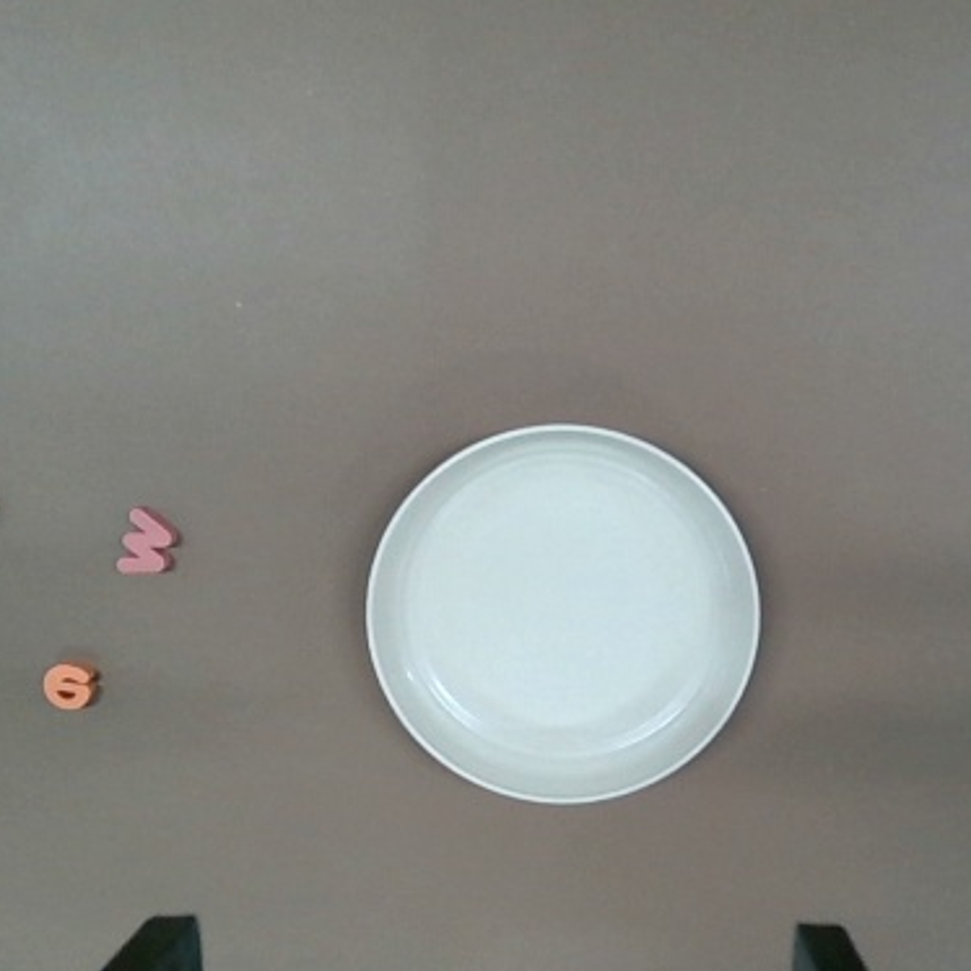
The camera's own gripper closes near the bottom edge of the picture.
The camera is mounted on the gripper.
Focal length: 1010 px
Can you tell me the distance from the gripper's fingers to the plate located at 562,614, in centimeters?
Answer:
37 centimetres
